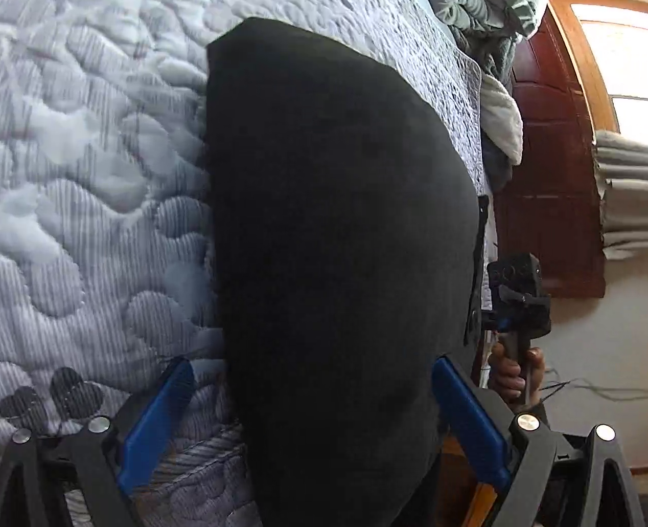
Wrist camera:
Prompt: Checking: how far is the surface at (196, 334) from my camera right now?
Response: Looks like 11.3 cm.

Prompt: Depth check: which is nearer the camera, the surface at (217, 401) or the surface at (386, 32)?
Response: The surface at (217, 401) is closest.

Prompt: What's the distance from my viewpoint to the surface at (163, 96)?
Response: The depth is 9.8 cm.

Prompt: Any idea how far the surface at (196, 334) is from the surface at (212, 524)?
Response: About 10.0 cm.

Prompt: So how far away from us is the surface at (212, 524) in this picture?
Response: Its depth is about 10.6 cm.

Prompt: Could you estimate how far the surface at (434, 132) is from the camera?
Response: Roughly 13.0 cm.

